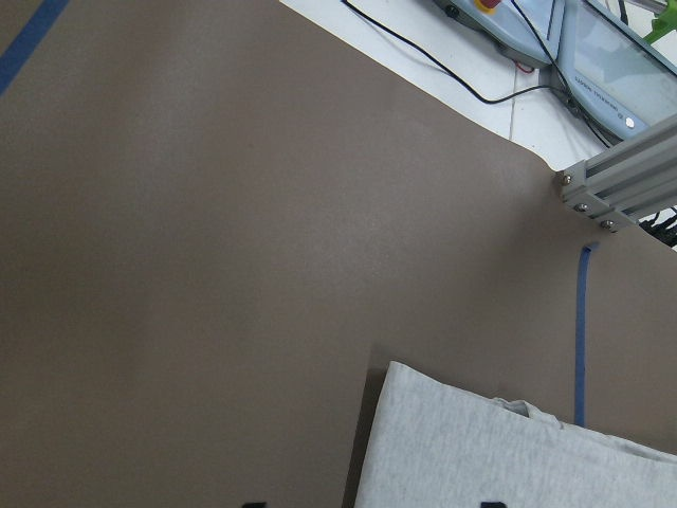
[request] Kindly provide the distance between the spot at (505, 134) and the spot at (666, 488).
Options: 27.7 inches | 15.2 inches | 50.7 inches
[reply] 15.2 inches
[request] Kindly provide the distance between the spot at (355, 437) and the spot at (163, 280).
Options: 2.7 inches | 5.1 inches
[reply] 5.1 inches
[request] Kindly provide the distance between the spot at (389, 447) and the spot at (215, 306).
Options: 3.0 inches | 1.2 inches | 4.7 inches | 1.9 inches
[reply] 4.7 inches
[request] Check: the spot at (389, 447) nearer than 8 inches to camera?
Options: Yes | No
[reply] No
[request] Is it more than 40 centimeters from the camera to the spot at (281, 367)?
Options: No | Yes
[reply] No
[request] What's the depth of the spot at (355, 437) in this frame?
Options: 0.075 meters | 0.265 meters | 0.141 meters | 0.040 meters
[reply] 0.265 meters
